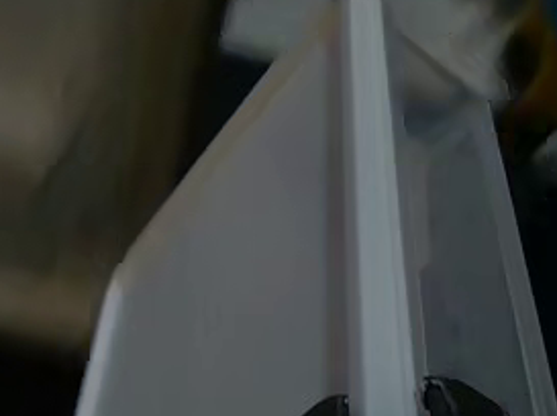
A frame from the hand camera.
[request] Is the camera closer to the spot at pixel [549, 113] than to the spot at pixel [323, 294]?
[reply] no
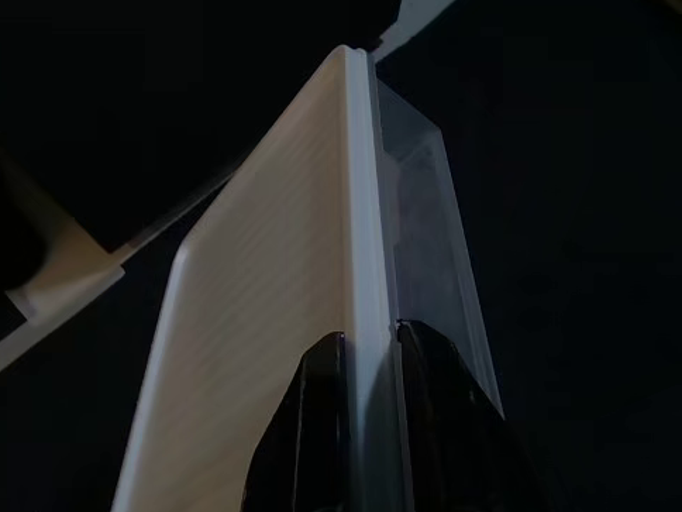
[request] Is the camera closer to the spot at pixel [591, 55] than to the spot at pixel [31, 64]?
[reply] no
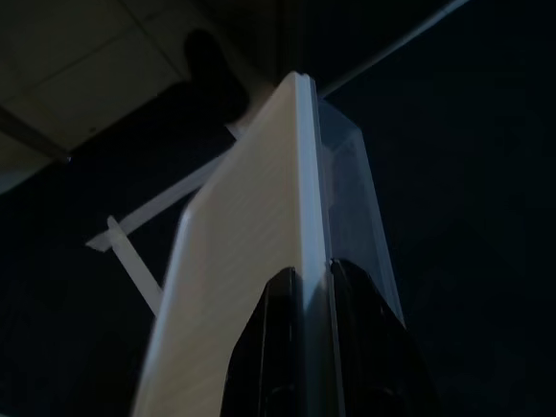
[request] Is the camera closer to the spot at pixel [7, 93] than to the spot at pixel [311, 353]?
[reply] no
